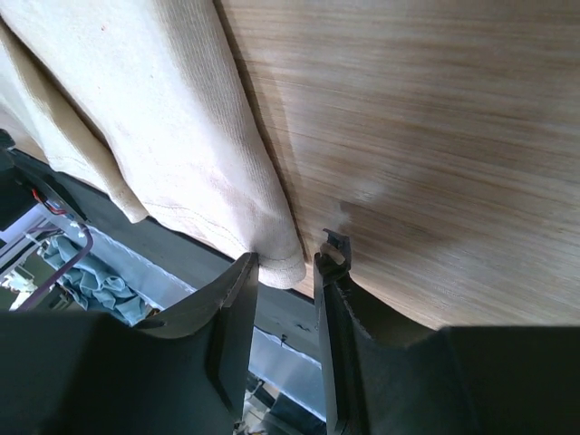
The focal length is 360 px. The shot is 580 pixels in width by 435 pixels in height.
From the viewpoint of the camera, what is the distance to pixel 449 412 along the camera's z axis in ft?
0.108

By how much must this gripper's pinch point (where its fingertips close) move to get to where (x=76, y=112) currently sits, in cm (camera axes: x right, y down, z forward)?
(-9.9, -6.7, 1.7)

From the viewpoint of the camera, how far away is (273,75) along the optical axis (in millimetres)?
88

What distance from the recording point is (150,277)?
477 millimetres

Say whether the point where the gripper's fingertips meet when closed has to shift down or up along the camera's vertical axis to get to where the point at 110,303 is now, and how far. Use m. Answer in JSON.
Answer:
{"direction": "down", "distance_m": 0.183}

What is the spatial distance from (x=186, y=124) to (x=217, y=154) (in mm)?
15

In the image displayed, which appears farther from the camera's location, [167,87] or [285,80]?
[167,87]

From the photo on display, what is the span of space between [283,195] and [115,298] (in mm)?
834

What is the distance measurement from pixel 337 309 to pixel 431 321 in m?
0.066

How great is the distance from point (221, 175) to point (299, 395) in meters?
0.490

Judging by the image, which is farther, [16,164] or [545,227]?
[16,164]

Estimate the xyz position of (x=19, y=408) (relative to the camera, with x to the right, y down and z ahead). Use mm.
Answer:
(-23, 16, 29)

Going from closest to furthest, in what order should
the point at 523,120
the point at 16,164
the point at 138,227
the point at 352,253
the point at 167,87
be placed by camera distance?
the point at 523,120 < the point at 167,87 < the point at 352,253 < the point at 138,227 < the point at 16,164

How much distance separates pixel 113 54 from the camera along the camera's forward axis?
0.372 ft

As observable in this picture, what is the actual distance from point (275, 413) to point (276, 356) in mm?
620

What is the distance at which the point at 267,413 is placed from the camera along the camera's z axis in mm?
886

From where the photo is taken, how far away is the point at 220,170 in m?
0.127

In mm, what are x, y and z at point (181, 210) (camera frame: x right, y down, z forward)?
(-55, -3, 179)

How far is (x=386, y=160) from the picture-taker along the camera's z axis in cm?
8.8

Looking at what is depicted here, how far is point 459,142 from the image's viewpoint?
0.239 ft

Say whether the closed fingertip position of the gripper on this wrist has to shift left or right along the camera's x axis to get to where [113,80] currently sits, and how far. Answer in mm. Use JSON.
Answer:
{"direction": "left", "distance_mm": 61}

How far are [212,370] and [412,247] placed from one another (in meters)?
0.070

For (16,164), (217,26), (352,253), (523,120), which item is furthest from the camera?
(16,164)

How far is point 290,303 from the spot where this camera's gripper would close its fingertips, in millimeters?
76

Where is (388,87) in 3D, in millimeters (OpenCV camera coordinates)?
(20, -27, 73)

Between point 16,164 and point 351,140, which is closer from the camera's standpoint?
point 351,140

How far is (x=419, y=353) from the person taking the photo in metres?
0.040
